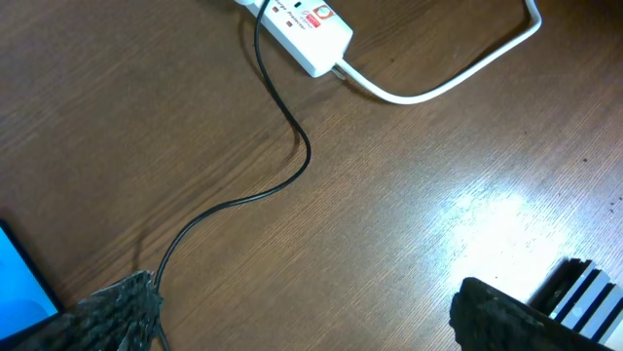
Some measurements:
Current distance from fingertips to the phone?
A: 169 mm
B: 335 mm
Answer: B: 335 mm
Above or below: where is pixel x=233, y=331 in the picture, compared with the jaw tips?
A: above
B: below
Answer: B: below
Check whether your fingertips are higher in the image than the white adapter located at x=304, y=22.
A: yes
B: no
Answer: B: no
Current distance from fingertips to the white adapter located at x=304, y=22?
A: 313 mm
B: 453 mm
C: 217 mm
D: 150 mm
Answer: A: 313 mm
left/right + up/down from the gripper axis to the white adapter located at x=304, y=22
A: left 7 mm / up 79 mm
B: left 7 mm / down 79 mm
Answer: A: left 7 mm / up 79 mm
